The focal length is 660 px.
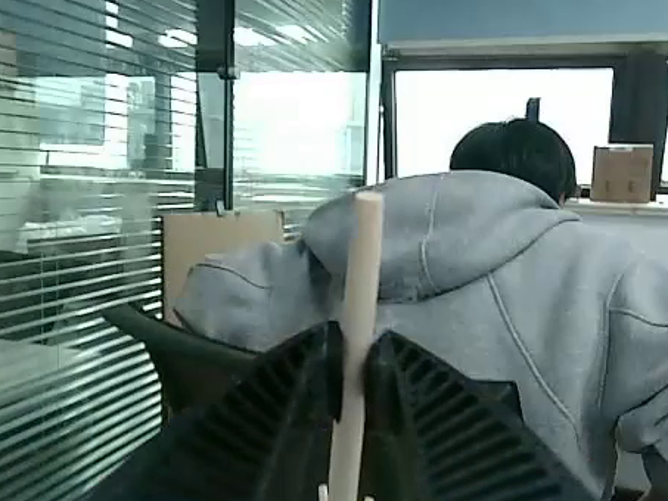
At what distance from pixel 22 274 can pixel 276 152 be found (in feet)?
2.795

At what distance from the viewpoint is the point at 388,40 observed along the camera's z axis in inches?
95.98

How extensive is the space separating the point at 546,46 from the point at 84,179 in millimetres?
1649

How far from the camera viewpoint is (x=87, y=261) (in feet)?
4.187

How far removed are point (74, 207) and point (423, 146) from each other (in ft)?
5.271

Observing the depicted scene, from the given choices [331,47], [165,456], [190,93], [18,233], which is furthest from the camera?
[331,47]

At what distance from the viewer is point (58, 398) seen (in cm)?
123.1

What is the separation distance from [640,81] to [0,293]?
203.5cm

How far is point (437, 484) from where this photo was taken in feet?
0.294

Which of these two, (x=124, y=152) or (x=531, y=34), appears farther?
(x=531, y=34)

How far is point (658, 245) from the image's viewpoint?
217.6 centimetres

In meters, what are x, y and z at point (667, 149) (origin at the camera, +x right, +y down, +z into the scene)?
(1.161, -0.352, 2.244)

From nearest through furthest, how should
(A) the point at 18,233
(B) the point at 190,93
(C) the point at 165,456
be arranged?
(C) the point at 165,456 → (A) the point at 18,233 → (B) the point at 190,93

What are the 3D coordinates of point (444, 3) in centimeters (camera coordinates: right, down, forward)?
(39.5, -88.3, 234.5)

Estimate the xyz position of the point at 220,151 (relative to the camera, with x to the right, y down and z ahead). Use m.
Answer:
(-0.275, -0.242, 1.637)

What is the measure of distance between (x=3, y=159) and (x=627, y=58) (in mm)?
1965

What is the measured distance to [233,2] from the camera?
1.640m

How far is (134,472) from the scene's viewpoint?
9.2 centimetres

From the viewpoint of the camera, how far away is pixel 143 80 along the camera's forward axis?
138.8 centimetres

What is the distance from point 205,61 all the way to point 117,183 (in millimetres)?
408

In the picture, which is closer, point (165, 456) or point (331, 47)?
point (165, 456)

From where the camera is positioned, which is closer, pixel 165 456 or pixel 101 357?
pixel 165 456

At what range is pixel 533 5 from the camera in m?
2.237
